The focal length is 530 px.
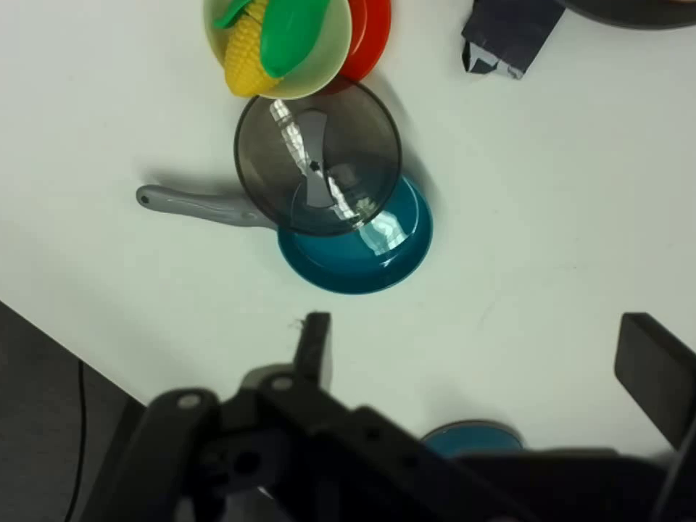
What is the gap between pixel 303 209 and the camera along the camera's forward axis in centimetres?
38.1

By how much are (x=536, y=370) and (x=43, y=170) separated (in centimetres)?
46.6

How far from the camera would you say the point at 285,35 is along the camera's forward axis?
0.936 feet

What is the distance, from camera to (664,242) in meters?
0.442

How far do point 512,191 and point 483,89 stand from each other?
0.087 m

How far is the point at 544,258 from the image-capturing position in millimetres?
448

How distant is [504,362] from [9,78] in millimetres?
466

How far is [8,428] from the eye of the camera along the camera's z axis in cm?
104.9

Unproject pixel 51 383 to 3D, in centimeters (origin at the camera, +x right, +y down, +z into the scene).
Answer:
(-62.6, 26.1, 115.6)

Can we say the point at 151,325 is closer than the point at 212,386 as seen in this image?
Yes

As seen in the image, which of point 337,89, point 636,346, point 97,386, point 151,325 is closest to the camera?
point 636,346

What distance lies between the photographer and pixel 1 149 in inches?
15.08

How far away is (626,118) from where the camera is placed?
0.377 meters

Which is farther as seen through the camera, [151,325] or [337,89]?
[151,325]

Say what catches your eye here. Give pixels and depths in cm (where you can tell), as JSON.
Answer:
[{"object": "blue pan", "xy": [354, 271], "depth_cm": 44.3}, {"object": "pale bowl", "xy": [339, 44], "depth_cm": 30.3}, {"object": "smoky clear lid", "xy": [356, 141]}, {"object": "long grey handle", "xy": [201, 205], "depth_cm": 38.8}]

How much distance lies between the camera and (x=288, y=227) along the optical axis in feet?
1.279

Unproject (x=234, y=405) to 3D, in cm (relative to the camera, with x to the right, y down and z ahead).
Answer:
(-2.5, 3.2, 11.7)

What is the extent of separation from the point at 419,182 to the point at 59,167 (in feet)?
0.856
